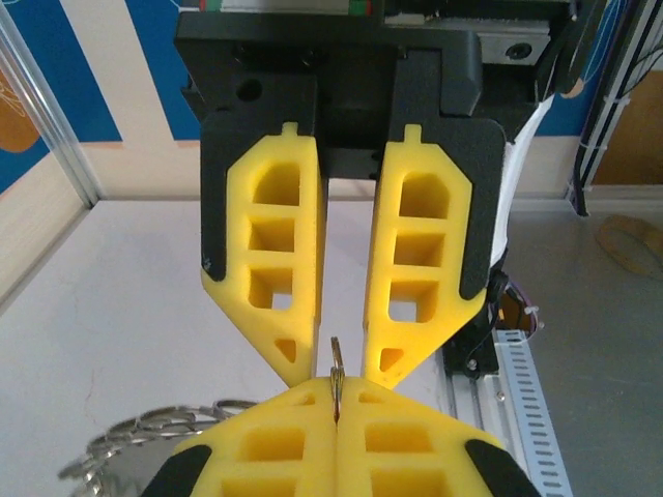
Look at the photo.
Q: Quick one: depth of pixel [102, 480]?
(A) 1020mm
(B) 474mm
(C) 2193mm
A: (B)
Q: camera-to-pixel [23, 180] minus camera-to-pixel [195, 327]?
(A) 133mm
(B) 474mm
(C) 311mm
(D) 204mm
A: (A)
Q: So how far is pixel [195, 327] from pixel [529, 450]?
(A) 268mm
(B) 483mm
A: (B)
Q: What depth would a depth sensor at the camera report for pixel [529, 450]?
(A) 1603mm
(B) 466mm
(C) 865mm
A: (B)
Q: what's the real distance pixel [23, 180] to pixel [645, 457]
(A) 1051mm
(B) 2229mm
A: (A)
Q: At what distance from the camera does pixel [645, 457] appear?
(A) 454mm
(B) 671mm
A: (A)
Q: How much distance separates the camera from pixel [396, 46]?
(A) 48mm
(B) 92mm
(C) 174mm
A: (B)
